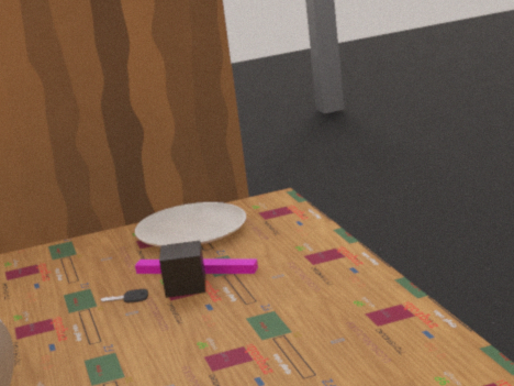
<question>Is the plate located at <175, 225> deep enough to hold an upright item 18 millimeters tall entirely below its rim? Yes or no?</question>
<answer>no</answer>
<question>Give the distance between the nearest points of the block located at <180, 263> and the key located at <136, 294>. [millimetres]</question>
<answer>20 millimeters</answer>
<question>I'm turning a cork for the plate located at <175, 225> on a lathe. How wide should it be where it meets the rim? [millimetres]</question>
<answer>142 millimeters</answer>
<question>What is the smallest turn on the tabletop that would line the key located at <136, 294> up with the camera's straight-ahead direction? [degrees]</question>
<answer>90 degrees</answer>
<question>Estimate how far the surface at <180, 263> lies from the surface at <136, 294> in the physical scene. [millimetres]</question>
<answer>67 millimeters</answer>
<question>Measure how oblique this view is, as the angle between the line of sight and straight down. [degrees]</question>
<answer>71 degrees</answer>
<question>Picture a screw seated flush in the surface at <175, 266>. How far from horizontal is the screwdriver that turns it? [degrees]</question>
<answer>0 degrees</answer>
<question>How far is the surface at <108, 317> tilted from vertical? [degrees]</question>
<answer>90 degrees</answer>
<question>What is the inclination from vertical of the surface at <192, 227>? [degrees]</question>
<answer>90 degrees</answer>
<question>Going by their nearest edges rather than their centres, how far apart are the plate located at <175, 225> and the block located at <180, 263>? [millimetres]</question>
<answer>74 millimeters</answer>
